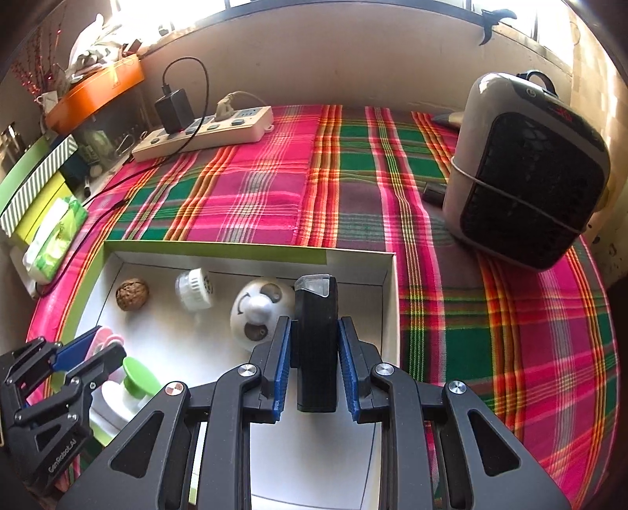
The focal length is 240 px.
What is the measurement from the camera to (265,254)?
13.9 cm

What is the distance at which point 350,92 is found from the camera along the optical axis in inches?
13.31

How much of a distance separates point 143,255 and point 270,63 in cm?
38.5

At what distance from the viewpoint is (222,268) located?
0.523ft

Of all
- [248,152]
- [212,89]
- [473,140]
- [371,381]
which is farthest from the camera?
[212,89]

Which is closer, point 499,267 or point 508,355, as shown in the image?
point 508,355

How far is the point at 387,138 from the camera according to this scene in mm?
264

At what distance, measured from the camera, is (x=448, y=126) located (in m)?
0.279

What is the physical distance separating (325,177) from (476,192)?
0.453 feet

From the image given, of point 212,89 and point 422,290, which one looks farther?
point 212,89

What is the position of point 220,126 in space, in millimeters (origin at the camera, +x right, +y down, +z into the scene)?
(-125, -188, 277)

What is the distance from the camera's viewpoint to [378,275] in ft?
0.461

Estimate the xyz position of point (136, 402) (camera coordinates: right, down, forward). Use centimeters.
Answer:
(-11.4, 9.1, 10.6)

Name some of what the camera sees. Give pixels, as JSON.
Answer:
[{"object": "grey fan heater", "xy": [526, 173]}]

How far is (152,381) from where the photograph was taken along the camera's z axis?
109 mm

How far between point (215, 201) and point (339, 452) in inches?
8.93

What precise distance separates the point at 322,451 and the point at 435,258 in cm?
14.7

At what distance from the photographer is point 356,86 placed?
1.076 ft
